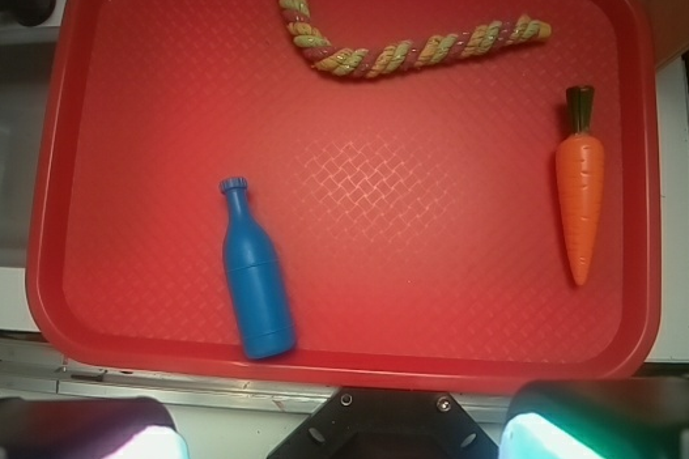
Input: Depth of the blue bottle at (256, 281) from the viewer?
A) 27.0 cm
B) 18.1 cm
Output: A)
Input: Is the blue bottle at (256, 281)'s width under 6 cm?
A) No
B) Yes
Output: B)
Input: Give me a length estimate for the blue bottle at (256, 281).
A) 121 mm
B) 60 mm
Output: A)
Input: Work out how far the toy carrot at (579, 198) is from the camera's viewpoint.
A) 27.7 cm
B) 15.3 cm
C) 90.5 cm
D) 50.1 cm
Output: A)
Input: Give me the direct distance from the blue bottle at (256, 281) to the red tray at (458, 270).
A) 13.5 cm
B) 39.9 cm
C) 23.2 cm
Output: A)
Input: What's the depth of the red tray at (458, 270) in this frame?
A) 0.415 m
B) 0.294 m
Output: B)
